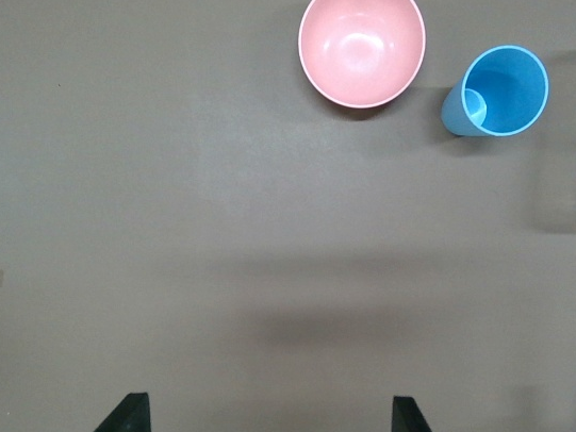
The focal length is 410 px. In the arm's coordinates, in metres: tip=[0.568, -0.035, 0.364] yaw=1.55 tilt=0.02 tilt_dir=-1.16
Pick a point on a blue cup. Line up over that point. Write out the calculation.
Blue cup: pixel (498, 98)
Where the gripper would land: (296, 265)
Gap right in the image ≈ 0.233 m
Gap up in the image ≈ 0.196 m
Image right, in the arm's axes = (cos(yaw), sin(yaw)) = (cos(1.55), sin(1.55)) = (0.021, 1.000)
Image up, in the arm's axes = (-sin(yaw), cos(yaw)) = (-1.000, 0.021)
Move = gap right × image right + gap up × image up = 0.233 × (0.021, 1.000) + 0.196 × (-1.000, 0.021) = (-0.191, 0.237) m
Goal = tip + move = (0.568, -0.035) + (-0.191, 0.237) = (0.377, 0.202) m
Length of the move = √((-0.191)² + 0.237²) = 0.304 m
Already lined up (within 0.02 m)? 0.304 ≥ 0.02, so no
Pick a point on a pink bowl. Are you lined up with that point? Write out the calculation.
Pink bowl: pixel (361, 45)
Where the gripper would land: (296, 265)
Gap right in the image ≈ 0.079 m
Gap up in the image ≈ 0.260 m
Image right, in the arm's axes = (cos(yaw), sin(yaw)) = (cos(1.55), sin(1.55)) = (0.021, 1.000)
Image up, in the arm's axes = (-sin(yaw), cos(yaw)) = (-1.000, 0.021)
Move = gap right × image right + gap up × image up = 0.079 × (0.021, 1.000) + 0.260 × (-1.000, 0.021) = (-0.258, 0.084) m
Goal = tip + move = (0.568, -0.035) + (-0.258, 0.084) = (0.310, 0.049) m
Length of the move = √((-0.258)² + 0.084²) = 0.271 m
Lined up (within 0.02 m)? 0.271 ≥ 0.02, so no
